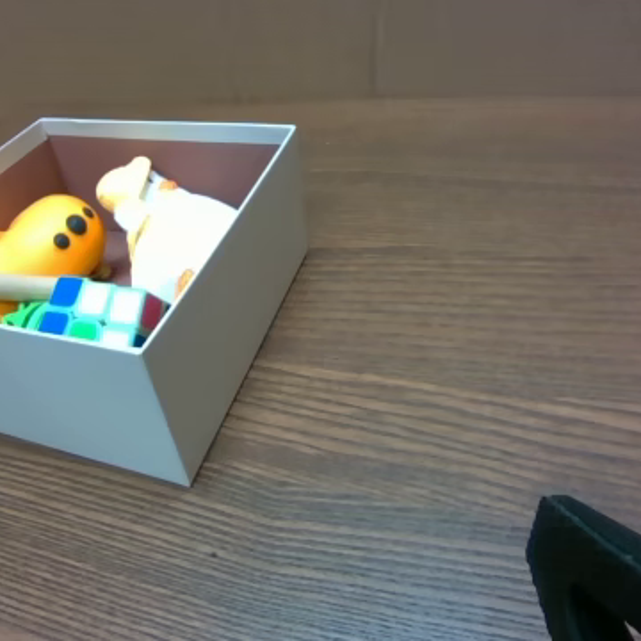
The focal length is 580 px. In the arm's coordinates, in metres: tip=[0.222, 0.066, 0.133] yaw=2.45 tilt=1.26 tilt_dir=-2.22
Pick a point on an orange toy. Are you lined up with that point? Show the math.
Orange toy: at (52, 241)
Spot straight below the gripper: below the image
Error right in the image: about -0.132 m
Error up in the image: about 0.243 m
Image right, in the arm's axes = (cos(yaw), sin(yaw)) = (cos(2.45), sin(2.45)) = (-0.770, 0.638)
Image up, in the arm's axes = (-sin(yaw), cos(yaw)) = (-0.638, -0.770)
Move = error right * image right + error up * image up = -0.132 * (-0.770, 0.638) + 0.243 * (-0.638, -0.770) = (-0.053, -0.271) m
New position = tip + move = (0.222, 0.066) + (-0.053, -0.271) = (0.169, -0.205) m
Length of the move = sqrt((-0.053)^2 + (-0.271)^2) = 0.276 m
Lined up (within 0.02 m)? 0.276 >= 0.02, so no
